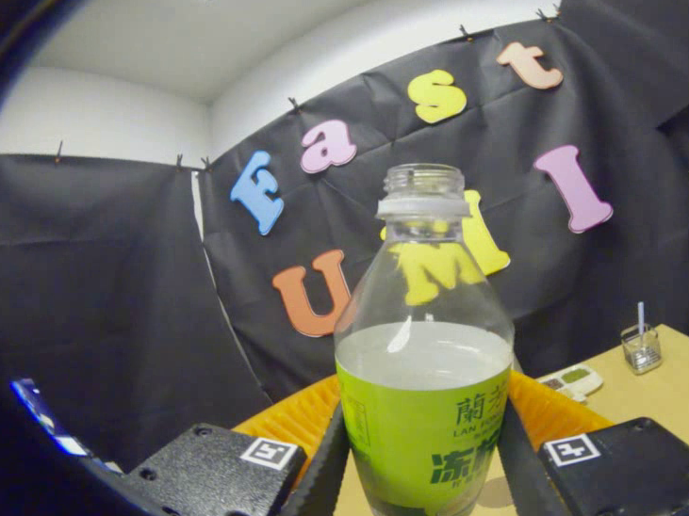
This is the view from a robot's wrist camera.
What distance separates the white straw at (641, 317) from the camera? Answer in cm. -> 42.0 cm
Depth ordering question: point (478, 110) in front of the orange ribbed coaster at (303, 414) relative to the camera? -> nope
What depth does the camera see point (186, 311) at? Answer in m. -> 1.070 m
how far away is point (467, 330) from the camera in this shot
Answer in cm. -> 8.5 cm
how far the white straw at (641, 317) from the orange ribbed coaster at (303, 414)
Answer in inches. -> 29.2 in
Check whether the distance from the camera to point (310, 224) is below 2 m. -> yep
